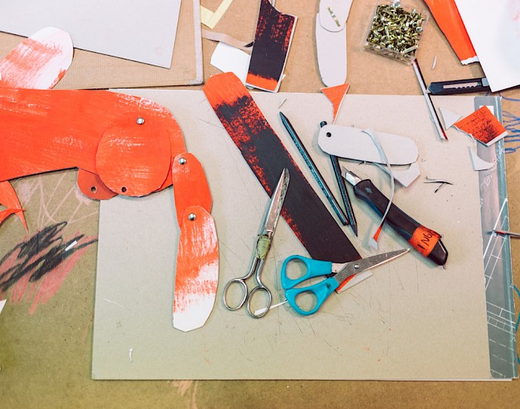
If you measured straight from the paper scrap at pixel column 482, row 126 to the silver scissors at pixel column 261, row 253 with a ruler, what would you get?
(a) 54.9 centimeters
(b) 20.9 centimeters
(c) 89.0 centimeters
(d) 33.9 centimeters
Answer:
d
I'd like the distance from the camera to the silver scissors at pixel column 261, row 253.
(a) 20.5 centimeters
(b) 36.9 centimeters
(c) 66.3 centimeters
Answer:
c
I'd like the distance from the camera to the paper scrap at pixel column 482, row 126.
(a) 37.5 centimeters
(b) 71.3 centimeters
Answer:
b
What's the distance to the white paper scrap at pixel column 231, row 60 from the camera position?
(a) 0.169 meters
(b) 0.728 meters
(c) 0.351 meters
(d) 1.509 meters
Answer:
b
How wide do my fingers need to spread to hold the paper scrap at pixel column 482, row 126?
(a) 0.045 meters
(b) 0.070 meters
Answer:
a
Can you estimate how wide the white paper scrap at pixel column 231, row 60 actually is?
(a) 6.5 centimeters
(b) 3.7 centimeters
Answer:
b
